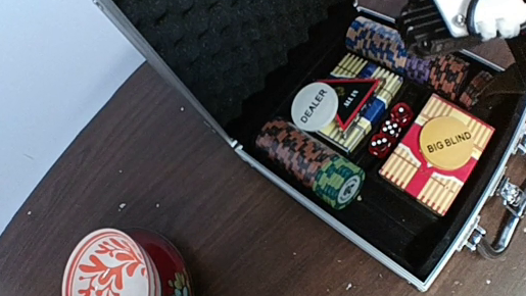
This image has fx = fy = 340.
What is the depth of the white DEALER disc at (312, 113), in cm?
31.3
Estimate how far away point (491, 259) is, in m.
0.229
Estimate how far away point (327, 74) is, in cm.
32.8
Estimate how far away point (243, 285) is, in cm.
29.6
